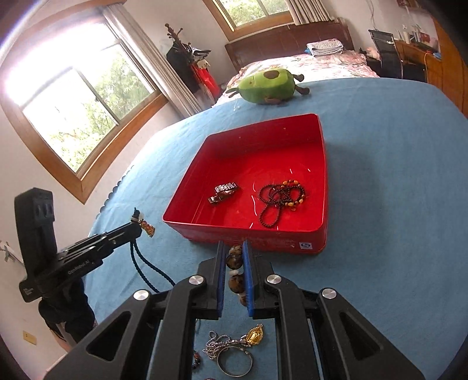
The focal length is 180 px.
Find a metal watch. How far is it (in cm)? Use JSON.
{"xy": [223, 191], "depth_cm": 33.5}
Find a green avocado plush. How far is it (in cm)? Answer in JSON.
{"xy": [267, 86], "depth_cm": 45.0}
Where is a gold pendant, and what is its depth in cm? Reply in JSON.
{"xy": [253, 336], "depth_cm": 17.6}
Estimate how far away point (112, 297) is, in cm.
32.9
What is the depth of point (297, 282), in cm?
20.0
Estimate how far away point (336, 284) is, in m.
0.175
